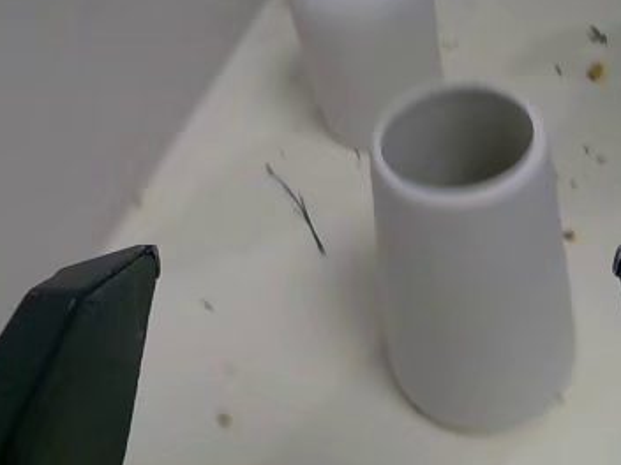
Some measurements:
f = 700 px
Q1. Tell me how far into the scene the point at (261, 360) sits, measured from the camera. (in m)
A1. 0.342 m.

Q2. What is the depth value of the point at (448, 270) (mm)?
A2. 224 mm.

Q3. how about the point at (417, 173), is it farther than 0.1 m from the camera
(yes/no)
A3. Yes.

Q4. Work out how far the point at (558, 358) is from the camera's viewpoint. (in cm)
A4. 27.7 cm.

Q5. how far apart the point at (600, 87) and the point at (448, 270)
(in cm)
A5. 23.8 cm.

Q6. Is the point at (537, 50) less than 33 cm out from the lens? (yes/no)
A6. No.

